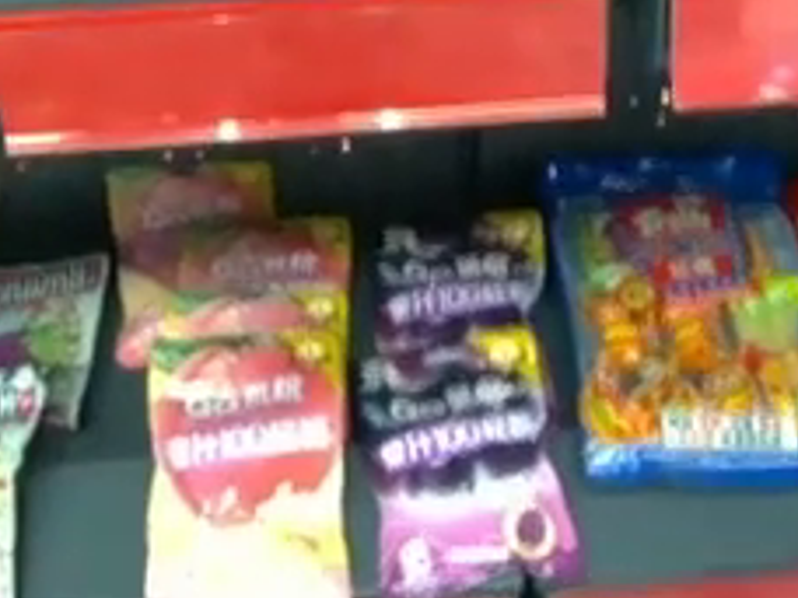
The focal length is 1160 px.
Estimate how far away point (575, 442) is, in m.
0.655
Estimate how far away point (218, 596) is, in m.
0.599
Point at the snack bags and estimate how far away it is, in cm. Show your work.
Position in the image: (421, 407)
Opposite edges: (359, 415), (547, 396)
Size in the image = sqrt((547 - 359)**2 + (415 - 396)**2) = 189 px
Real size ~ 10.9 cm
Distance = focal length * real size / size in the image = 1160 * 10.9 / 189 = 66.9 cm
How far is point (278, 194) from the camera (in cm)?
78.4
